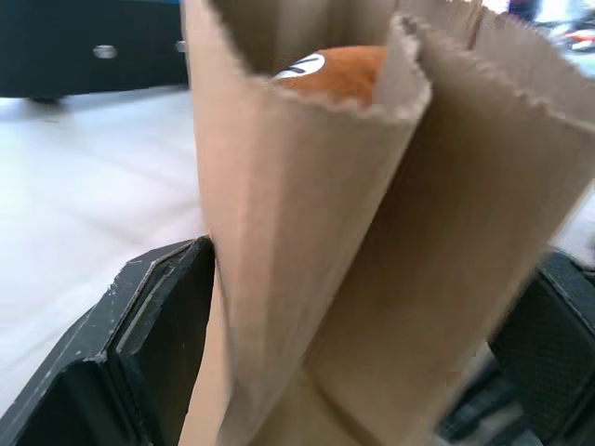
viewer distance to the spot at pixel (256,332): 66 mm
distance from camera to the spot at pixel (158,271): 71 mm
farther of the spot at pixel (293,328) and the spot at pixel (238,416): the spot at pixel (238,416)
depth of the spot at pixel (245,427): 86 mm
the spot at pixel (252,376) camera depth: 74 mm
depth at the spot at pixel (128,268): 71 mm
